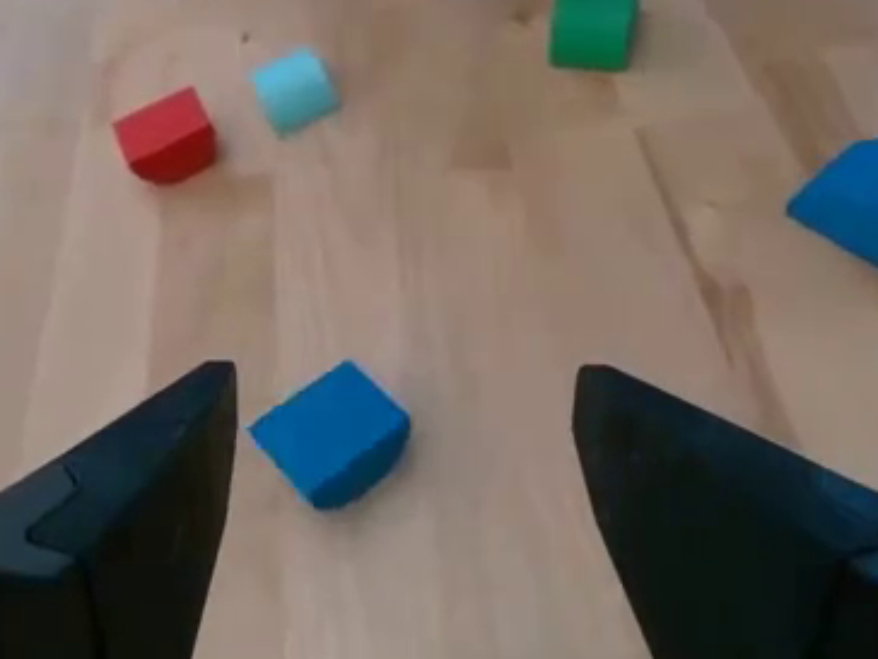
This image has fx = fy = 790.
From the camera's view, which side of the red block seen at (x=165, y=131) should I push, right or left, to slide it toward the blue cube seen at (x=329, y=435)? -> left
Measuring horizontal pixel position from the image's left edge, is the red block seen at (x=165, y=131) farther from that edge than the blue cube seen at (x=329, y=435)? -> no
If the gripper ignored the item closer to the image's top edge, which of the pale blue block seen at (x=293, y=83) or the blue cube seen at (x=329, y=435) would it pick? -> the blue cube
Would it be incorrect to say the pale blue block seen at (x=293, y=83) sits farther from the lens than the blue cube seen at (x=329, y=435)? -> no
When a scanner sweeps this picture from top to bottom, does it reach the blue cube seen at (x=329, y=435) earlier than the pale blue block seen at (x=293, y=83)? -> no
